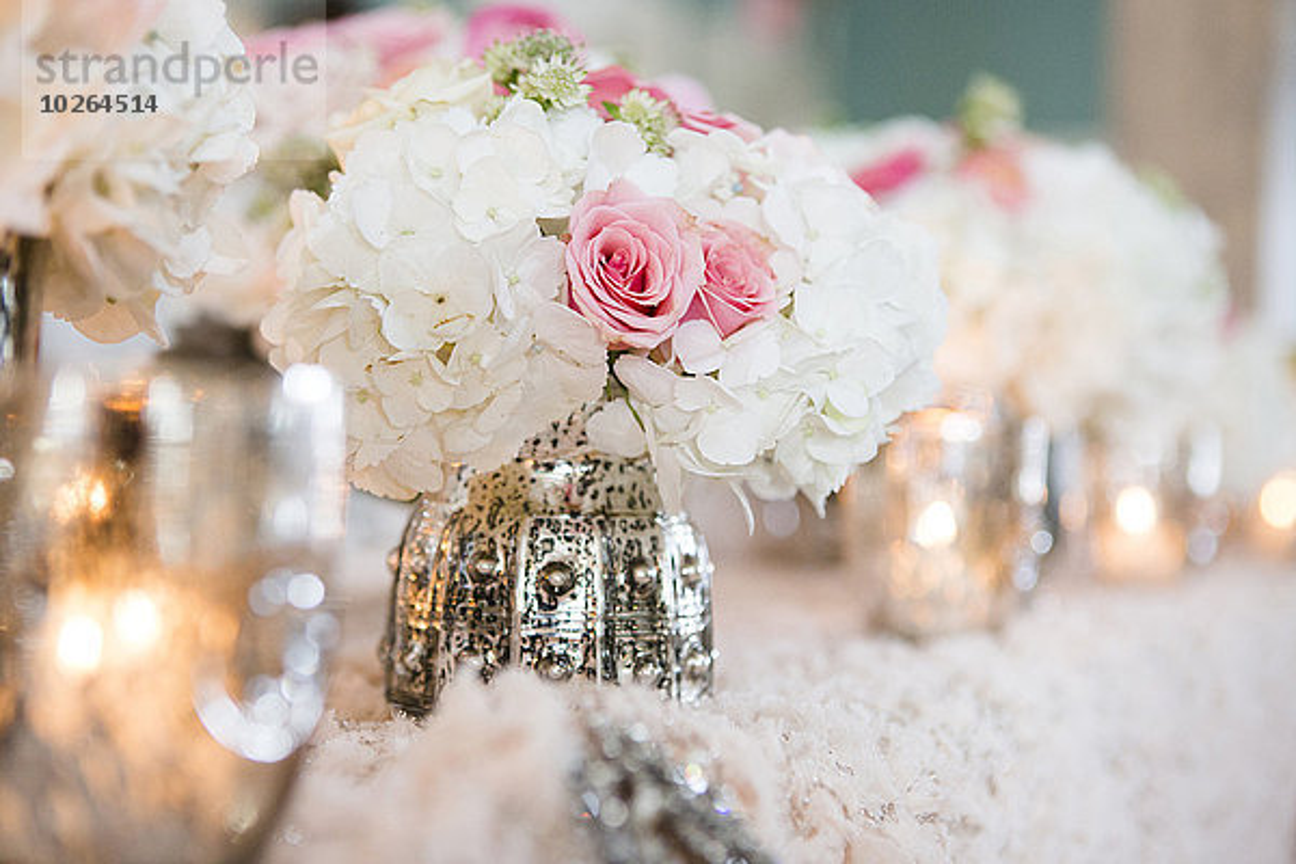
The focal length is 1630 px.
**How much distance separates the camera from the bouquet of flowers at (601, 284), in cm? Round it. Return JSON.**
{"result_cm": 56}

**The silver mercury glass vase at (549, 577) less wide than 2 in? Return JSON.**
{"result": false}

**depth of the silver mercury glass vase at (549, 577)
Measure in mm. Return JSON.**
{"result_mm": 604}

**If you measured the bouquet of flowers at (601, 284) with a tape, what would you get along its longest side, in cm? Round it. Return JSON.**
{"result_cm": 23}

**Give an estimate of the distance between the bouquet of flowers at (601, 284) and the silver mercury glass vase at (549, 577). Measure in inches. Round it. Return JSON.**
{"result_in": 4}

